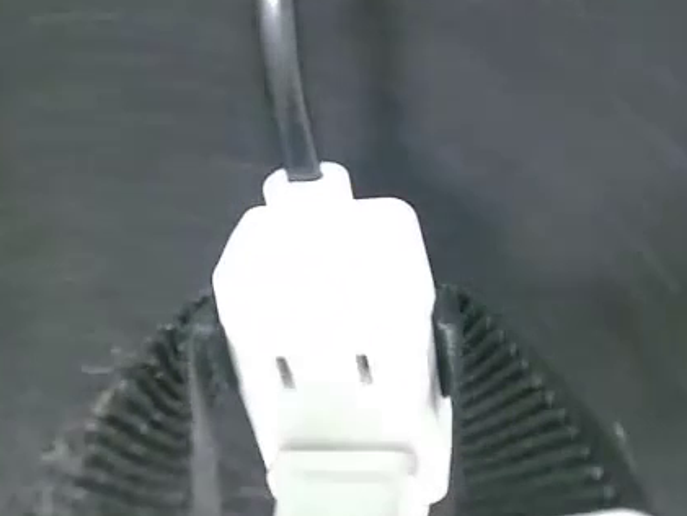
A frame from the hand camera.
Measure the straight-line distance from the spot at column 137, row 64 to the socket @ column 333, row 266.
I'd say 4.4 centimeters.
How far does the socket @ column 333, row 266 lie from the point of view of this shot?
Close to 11.1 centimeters.
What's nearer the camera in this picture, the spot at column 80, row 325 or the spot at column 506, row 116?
the spot at column 506, row 116
